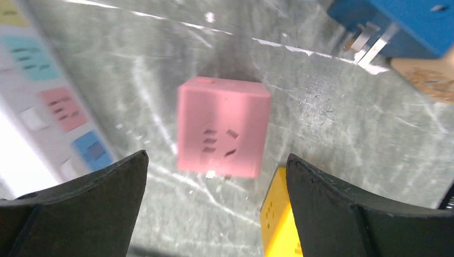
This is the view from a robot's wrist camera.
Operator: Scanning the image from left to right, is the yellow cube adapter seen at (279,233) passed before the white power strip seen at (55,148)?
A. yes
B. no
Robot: B
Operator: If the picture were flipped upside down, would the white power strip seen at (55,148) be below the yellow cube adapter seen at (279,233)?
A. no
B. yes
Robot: B
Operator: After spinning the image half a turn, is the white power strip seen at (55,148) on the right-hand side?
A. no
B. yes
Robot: B
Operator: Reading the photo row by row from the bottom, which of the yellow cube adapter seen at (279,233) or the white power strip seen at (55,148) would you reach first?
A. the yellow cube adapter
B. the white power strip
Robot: A
